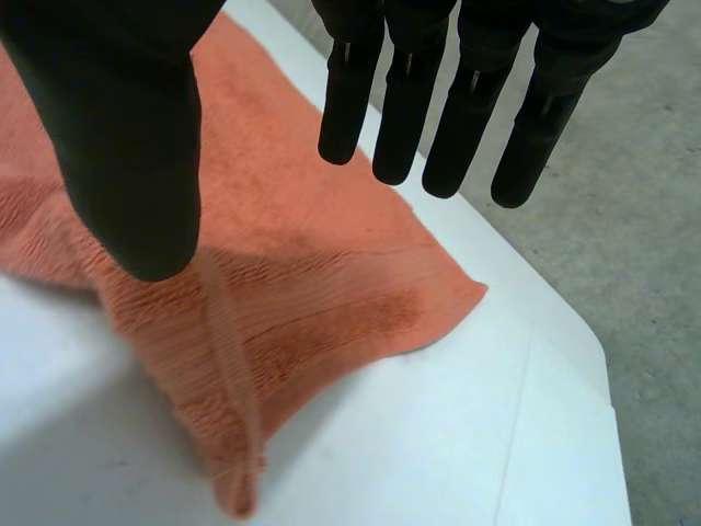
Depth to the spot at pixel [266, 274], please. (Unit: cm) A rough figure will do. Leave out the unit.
25
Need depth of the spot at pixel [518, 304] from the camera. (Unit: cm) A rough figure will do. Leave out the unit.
49
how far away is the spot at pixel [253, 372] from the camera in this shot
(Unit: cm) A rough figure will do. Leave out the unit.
21
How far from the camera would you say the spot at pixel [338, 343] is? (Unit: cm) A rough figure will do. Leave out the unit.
26
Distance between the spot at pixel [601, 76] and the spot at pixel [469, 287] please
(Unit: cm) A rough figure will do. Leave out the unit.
34
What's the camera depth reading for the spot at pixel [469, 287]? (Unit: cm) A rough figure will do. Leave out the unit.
42
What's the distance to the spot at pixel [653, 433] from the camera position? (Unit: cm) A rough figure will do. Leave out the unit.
63
